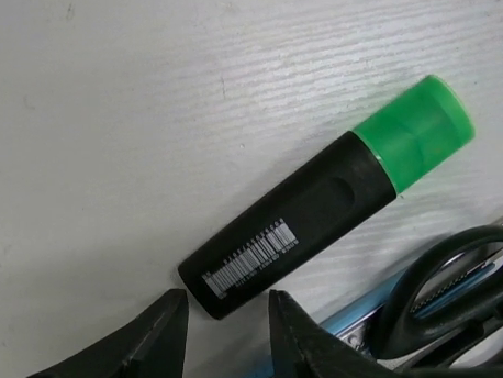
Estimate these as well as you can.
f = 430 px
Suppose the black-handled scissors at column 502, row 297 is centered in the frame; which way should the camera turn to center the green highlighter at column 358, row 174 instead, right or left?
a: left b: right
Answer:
a: left
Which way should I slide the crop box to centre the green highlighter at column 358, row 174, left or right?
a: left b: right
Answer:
b: right
